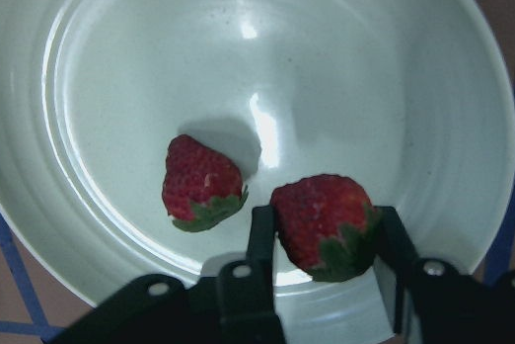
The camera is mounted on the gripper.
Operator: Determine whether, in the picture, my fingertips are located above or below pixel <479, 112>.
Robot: Below.
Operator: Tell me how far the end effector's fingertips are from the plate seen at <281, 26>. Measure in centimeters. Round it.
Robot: 7 centimeters.
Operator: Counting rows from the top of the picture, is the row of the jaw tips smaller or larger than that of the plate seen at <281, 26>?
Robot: Larger.
